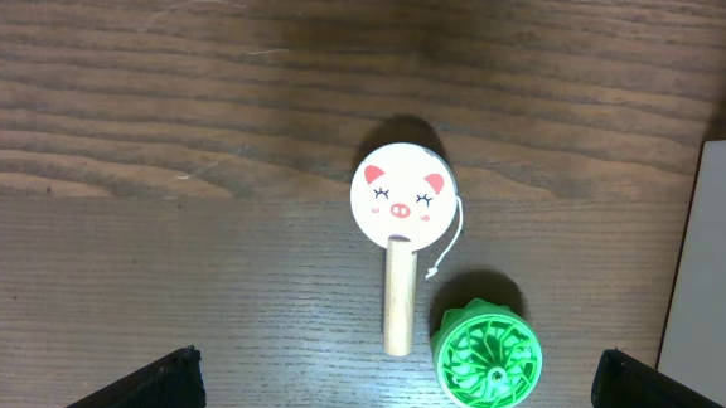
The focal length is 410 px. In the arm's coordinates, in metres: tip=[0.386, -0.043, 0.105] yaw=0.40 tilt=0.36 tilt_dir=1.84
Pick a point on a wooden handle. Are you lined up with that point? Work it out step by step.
Wooden handle: pixel (402, 257)
Where the gripper would land: (379, 270)
Error right in the picture: about 0.011 m
Error up in the picture: about 0.010 m
Picture right, in the arm's axes = (cos(yaw), sin(yaw)) = (cos(0.40), sin(0.40)) = (0.921, 0.389)
Picture up, in the arm's axes = (-sin(yaw), cos(yaw)) = (-0.389, 0.921)
Move = error right * picture right + error up * picture up = 0.011 * (0.921, 0.389) + 0.010 * (-0.389, 0.921) = (0.006, 0.013) m
Target = tip + move = (0.386, -0.043) + (0.006, 0.013) = (0.392, -0.030) m
Distance to move = sqrt(0.006^2 + 0.013^2) = 0.014 m
Lined up (within 0.02 m)? 0.014 < 0.02, so yes
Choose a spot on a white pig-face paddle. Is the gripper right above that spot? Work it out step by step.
White pig-face paddle: pixel (405, 200)
Where the gripper would land: (379, 270)
Error right in the picture: about 0.011 m
Error up in the picture: about 0.037 m
Picture right, in the arm's axes = (cos(yaw), sin(yaw)) = (cos(0.40), sin(0.40)) = (0.921, 0.389)
Picture up, in the arm's axes = (-sin(yaw), cos(yaw)) = (-0.389, 0.921)
Move = error right * picture right + error up * picture up = 0.011 * (0.921, 0.389) + 0.037 * (-0.389, 0.921) = (-0.004, 0.038) m
Target = tip + move = (0.386, -0.043) + (-0.004, 0.038) = (0.382, -0.005) m
Distance to move = sqrt((-0.004)^2 + 0.038^2) = 0.038 m
Lined up (within 0.02 m)? 0.038 >= 0.02, so no
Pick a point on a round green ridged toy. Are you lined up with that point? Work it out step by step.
Round green ridged toy: pixel (485, 346)
Where the gripper would land: (379, 270)
Error right in the picture: about 0.049 m
Error up in the picture: about -0.030 m
Picture right, in the arm's axes = (cos(yaw), sin(yaw)) = (cos(0.40), sin(0.40)) = (0.921, 0.389)
Picture up, in the arm's axes = (-sin(yaw), cos(yaw)) = (-0.389, 0.921)
Move = error right * picture right + error up * picture up = 0.049 * (0.921, 0.389) + (-0.030) * (-0.389, 0.921) = (0.057, -0.009) m
Target = tip + move = (0.386, -0.043) + (0.057, -0.009) = (0.443, -0.052) m
Distance to move = sqrt(0.057^2 + (-0.009)^2) = 0.058 m
Lined up (within 0.02 m)? 0.058 >= 0.02, so no
